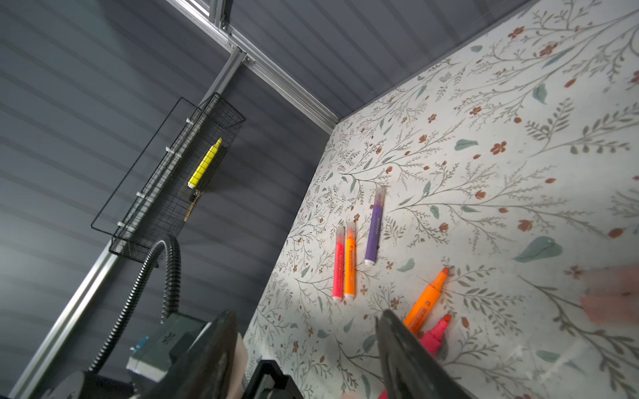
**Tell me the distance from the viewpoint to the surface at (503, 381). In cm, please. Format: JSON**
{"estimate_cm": 17.9}

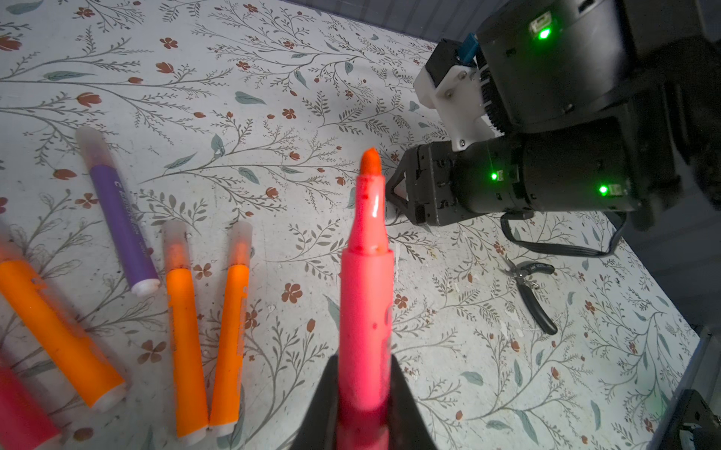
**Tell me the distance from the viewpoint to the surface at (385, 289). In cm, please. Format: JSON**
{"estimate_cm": 6.6}

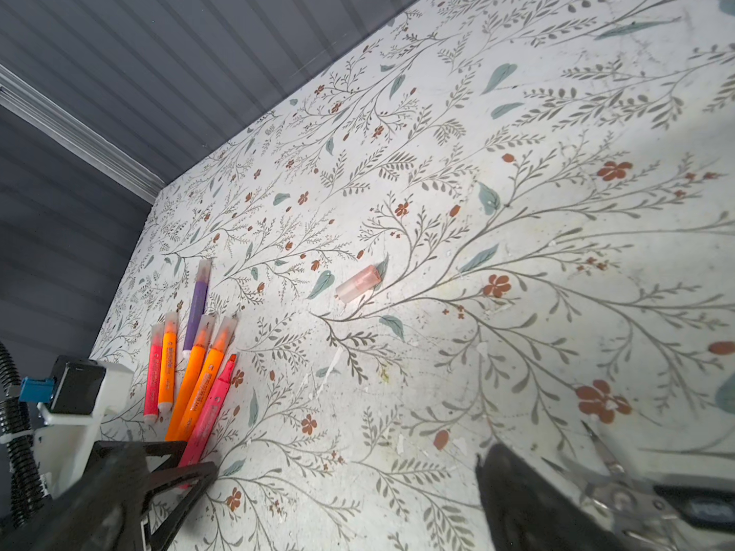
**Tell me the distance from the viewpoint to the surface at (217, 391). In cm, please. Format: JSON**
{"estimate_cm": 31.8}

